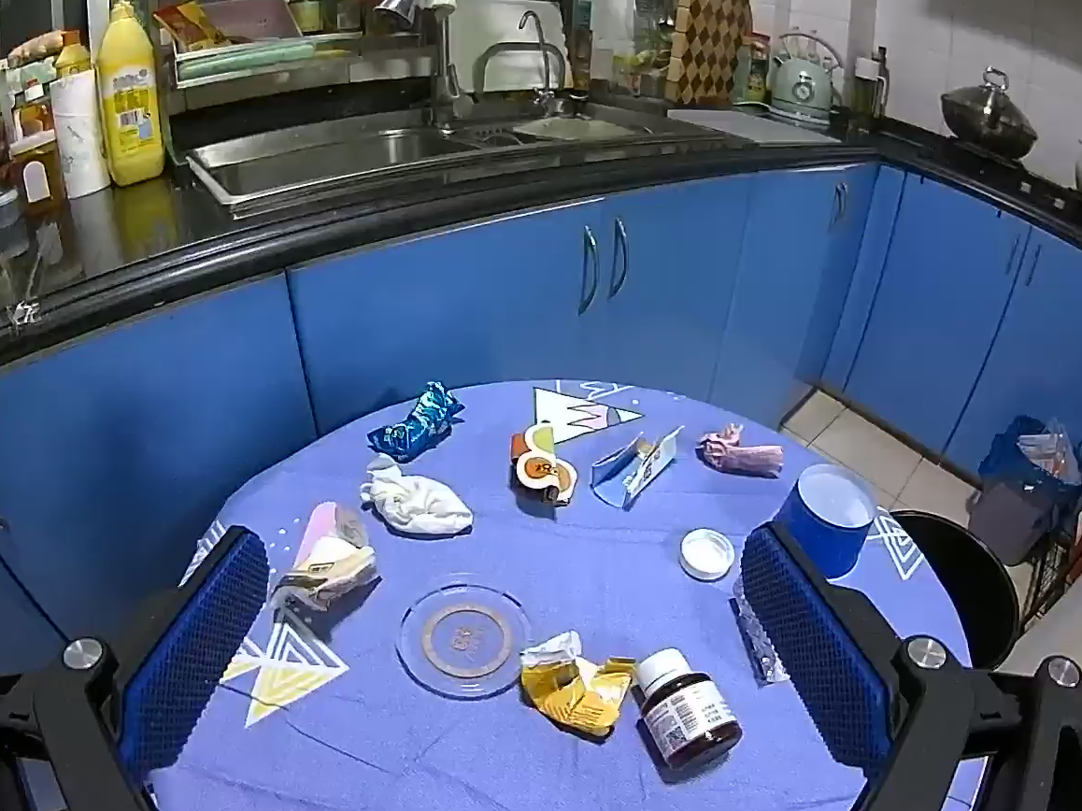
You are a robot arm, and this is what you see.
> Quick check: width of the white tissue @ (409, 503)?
About 4.6 cm across.
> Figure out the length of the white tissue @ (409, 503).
I make the white tissue @ (409, 503) about 7.9 cm.
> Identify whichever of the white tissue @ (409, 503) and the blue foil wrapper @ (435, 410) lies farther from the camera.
That's the blue foil wrapper.
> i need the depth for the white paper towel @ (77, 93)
52.5 cm or so.
